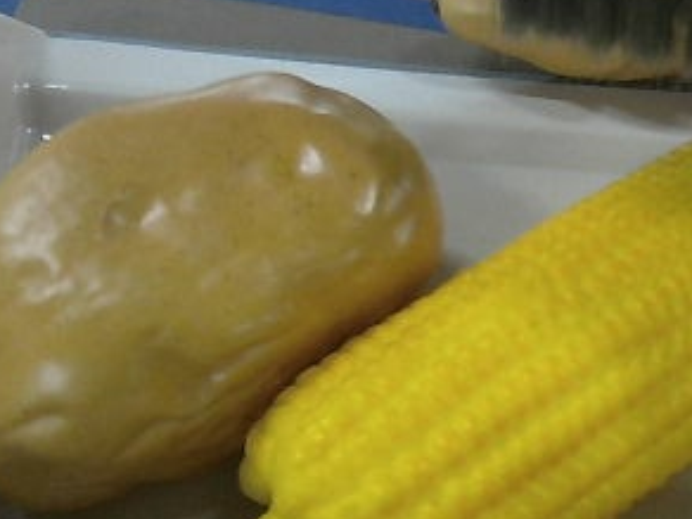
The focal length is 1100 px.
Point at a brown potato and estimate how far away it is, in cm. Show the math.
Location: (190, 245)
Edge pixels: (45, 143), (272, 397)
Apparent size = √((272 − 45)² + (397 − 143)²) = 341 px
Real size ≈ 6.0 cm
Depth = focal length × real size / apparent size = 1100 × 6.0 / 341 = 19.4 cm
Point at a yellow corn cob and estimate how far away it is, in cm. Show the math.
Location: (463, 444)
Edge pixels: (465, 271), (631, 501)
Apparent size = √((631 − 465)² + (501 − 271)²) = 284 px
Real size ≈ 4.7 cm
Depth = focal length × real size / apparent size = 1100 × 4.7 / 284 = 18.2 cm
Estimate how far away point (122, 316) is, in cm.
17.2
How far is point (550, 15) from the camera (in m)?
0.158
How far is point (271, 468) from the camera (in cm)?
16.8
